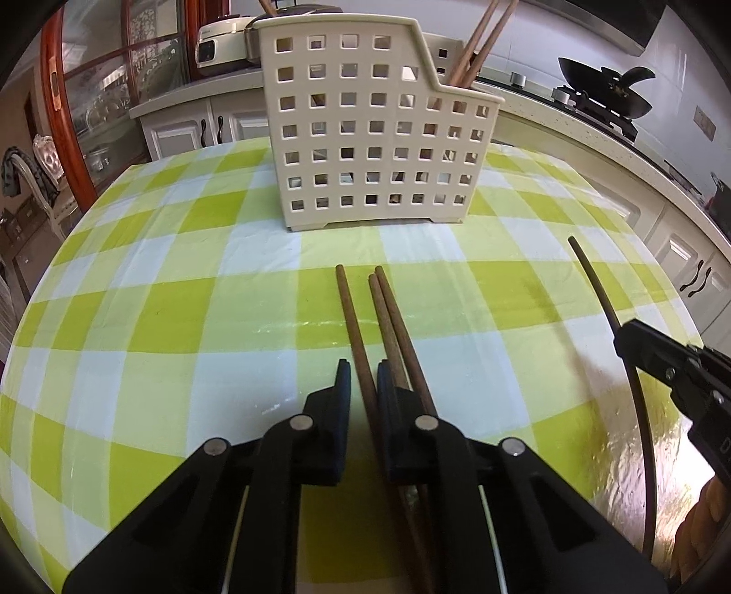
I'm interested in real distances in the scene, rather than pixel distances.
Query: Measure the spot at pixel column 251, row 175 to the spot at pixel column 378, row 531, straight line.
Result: Looks like 31.2 cm.
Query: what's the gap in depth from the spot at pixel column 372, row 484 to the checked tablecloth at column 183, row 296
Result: Roughly 5.7 cm farther from the camera.
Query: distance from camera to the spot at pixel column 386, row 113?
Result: Roughly 13.6 cm.
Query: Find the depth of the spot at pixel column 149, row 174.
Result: That's 29.3 cm.
